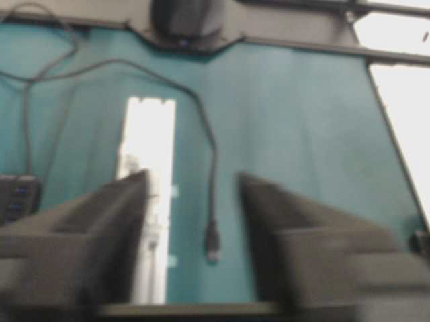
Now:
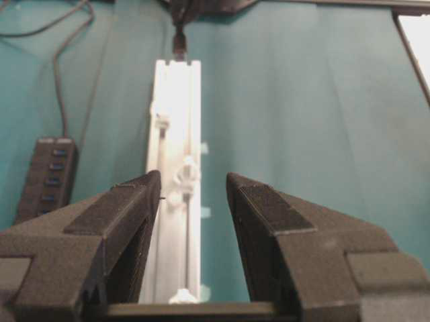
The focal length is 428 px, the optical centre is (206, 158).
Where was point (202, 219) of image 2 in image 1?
[169, 268]
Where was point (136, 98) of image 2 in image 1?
[107, 136]
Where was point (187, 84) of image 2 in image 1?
[160, 124]
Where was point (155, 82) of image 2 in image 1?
[127, 121]
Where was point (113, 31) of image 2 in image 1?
[87, 65]
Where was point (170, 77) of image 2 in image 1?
[143, 115]
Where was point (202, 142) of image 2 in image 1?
[173, 185]
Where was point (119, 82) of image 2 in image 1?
[90, 118]
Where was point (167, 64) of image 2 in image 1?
[141, 102]
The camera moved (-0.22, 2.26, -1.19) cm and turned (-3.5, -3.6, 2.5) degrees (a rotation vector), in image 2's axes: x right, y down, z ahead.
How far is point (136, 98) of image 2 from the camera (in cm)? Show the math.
Same point in image 1: (107, 136)
Lens distortion: small
With the camera's turn undone = (107, 136) rotated by (3.5, 3.6, -2.5) degrees = (133, 114)
Disparity in y = 114 - 98 = 16 px
Pixels from centre = 114 - 158 = -44 px
Depth = (focal length * move down - pixels from centre * move ahead) / disparity = (428 * 2.26 - (-44) * (-1.19)) / 16 = (967.28 - 52.36) / 16 = 914.92 / 16 = 57.2 cm
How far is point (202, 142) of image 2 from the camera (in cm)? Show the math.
Same point in image 1: (173, 185)
Lens distortion: small
With the camera's turn undone = (173, 185) rotated by (3.5, 3.6, -2.5) degrees = (201, 160)
Disparity in y = 160 - 142 = 18 px
Pixels from centre = 160 - 158 = 2 px
Depth = (focal length * move down - pixels from centre * move ahead) / disparity = (428 * 2.26 - 2 * (-1.19)) / 18 = (967.28 - (-2.38)) / 18 = 969.66 / 18 = 53.9 cm
